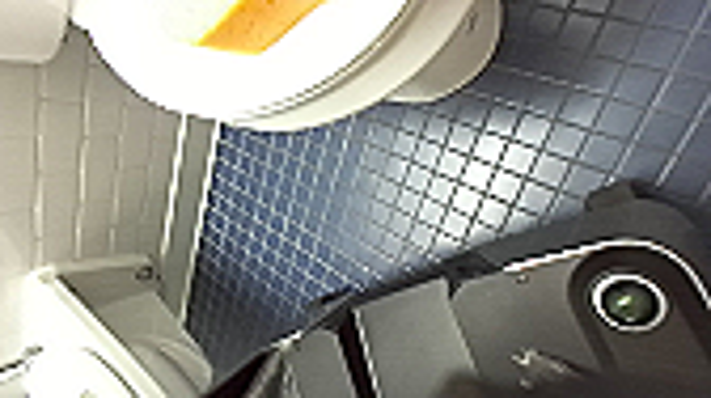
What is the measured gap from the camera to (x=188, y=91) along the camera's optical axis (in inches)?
15.03

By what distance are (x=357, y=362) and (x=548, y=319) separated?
289 mm

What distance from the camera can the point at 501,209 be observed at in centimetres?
65.8

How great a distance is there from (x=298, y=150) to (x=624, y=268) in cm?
70.9

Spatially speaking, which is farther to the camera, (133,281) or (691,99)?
(133,281)

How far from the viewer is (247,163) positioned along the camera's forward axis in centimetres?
102.7

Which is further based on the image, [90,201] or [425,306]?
[90,201]

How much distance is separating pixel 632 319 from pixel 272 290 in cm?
84.7

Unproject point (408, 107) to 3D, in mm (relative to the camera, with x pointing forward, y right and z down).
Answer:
(725, 124, -185)

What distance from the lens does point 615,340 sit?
1.126ft

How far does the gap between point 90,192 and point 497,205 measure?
0.898 meters

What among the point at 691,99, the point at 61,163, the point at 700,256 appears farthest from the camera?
the point at 61,163

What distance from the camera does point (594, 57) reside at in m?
0.553

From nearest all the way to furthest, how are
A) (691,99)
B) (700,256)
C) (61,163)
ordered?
1. (700,256)
2. (691,99)
3. (61,163)

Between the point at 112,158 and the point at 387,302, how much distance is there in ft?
2.445

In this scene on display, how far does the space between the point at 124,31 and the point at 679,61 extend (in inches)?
28.48

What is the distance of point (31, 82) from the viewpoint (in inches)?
27.41

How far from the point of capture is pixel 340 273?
881 millimetres

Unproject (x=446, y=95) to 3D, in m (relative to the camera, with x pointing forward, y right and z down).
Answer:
(0.680, 0.186, -0.197)

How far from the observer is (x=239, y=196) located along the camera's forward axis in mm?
1065

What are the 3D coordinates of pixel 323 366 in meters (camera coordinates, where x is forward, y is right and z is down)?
(0.574, -0.034, 0.255)

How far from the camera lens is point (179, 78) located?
15.22 inches
